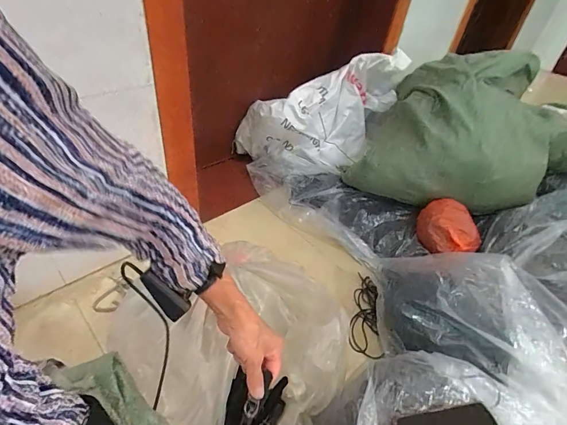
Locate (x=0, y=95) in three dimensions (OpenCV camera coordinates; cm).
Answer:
(-11.6, -4.8, 14.0)

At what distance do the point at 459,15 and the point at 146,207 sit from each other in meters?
1.91

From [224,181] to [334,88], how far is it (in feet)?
1.62

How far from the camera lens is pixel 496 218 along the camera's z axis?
3.607 feet

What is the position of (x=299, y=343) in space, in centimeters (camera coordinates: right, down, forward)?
(3.1, 26.0, 67.9)

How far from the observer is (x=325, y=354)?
649mm

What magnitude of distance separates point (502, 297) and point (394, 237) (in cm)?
33.1

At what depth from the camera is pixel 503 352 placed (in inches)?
26.13

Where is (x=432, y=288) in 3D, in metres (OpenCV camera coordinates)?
(0.320, 0.163, 0.732)

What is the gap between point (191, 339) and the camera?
2.096ft

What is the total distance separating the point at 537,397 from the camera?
2.068ft

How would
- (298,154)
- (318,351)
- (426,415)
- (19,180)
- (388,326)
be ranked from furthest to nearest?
(298,154)
(388,326)
(318,351)
(426,415)
(19,180)

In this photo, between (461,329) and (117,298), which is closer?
(461,329)

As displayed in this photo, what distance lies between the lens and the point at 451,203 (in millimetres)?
1016

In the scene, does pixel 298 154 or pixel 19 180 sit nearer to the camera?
pixel 19 180

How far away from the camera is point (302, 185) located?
1.18m

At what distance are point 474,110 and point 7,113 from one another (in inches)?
40.48

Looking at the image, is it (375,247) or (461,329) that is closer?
(461,329)

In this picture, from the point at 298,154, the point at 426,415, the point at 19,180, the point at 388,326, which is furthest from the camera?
the point at 298,154

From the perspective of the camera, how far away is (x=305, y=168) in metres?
1.21

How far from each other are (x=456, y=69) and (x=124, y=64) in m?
1.02

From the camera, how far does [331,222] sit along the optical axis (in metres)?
1.07

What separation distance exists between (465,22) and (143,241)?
210.2 centimetres
